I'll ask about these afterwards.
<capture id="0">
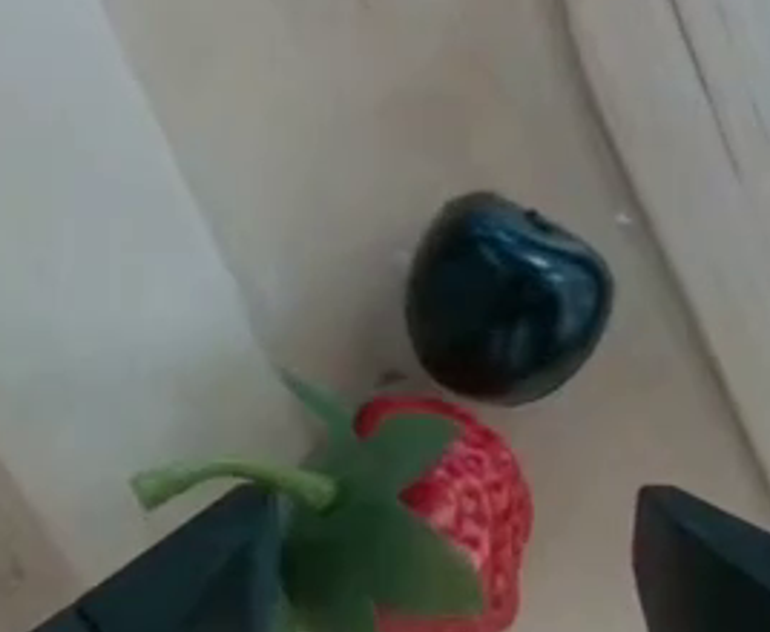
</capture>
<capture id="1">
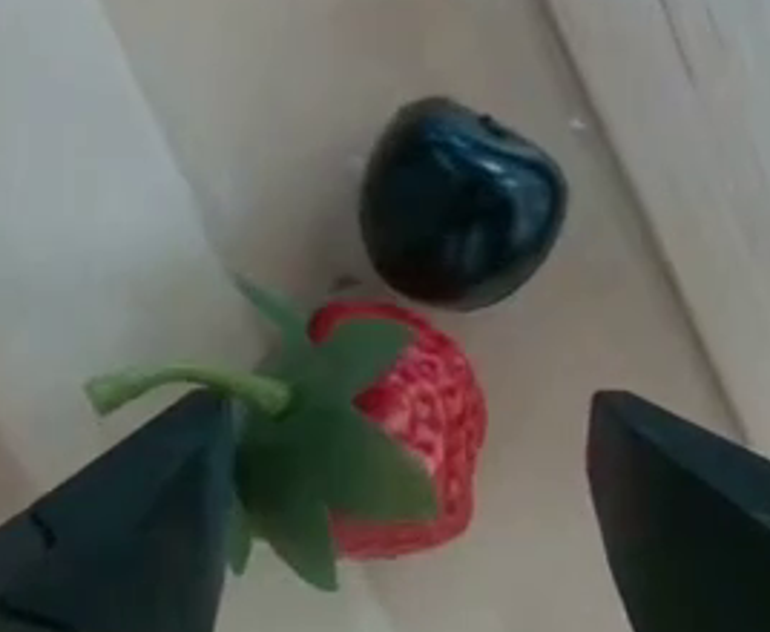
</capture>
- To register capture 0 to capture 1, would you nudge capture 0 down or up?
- Up
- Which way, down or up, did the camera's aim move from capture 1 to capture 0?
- Up
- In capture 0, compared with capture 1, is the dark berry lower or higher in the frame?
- Lower
